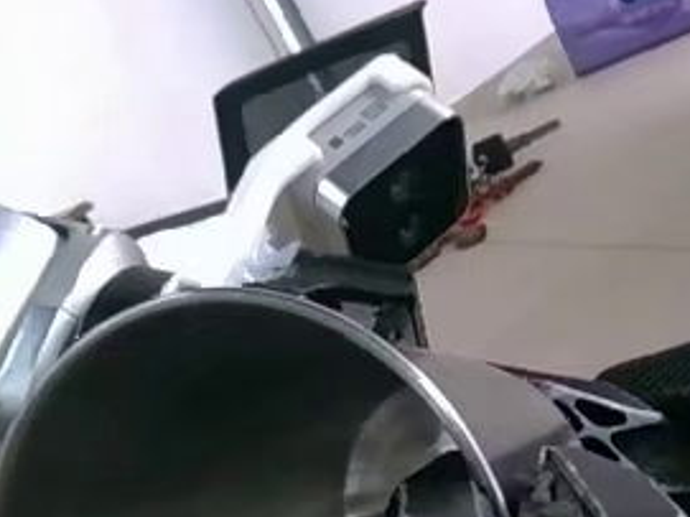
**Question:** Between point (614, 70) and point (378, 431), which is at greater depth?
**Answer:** point (614, 70)

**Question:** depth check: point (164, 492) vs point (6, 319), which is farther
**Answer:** point (6, 319)

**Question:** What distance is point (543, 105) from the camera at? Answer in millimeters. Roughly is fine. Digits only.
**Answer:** 670

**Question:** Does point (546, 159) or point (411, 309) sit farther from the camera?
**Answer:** point (546, 159)

